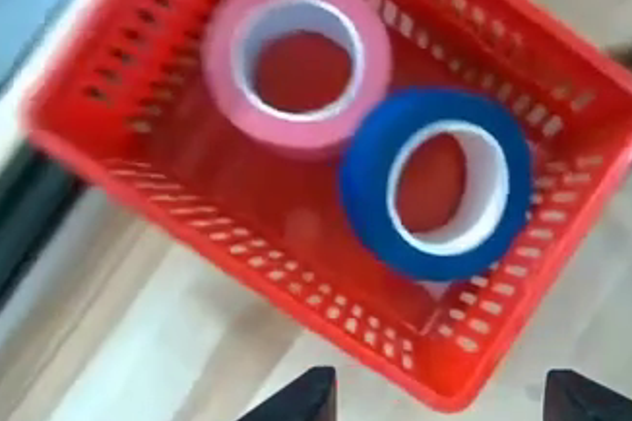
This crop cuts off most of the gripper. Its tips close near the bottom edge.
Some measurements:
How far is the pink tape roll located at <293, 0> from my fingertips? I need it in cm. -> Roughly 16.0 cm
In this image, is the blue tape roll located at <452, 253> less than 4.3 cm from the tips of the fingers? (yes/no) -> No
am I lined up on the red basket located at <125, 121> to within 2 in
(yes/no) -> No
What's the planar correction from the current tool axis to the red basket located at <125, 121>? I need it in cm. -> 10.0 cm to the left and 4.0 cm up
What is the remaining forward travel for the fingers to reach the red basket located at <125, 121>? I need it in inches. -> Roughly 4.8 in
